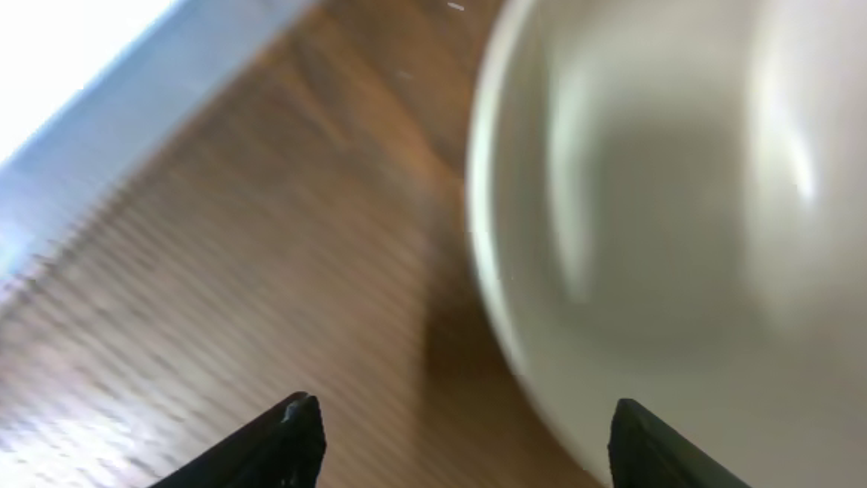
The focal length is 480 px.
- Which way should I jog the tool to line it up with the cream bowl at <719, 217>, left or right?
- Easy: right.
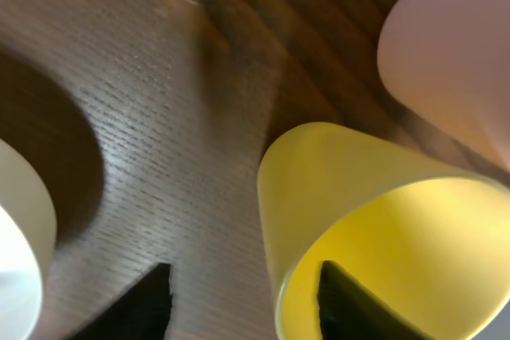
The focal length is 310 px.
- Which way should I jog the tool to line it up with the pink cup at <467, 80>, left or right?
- Easy: right.
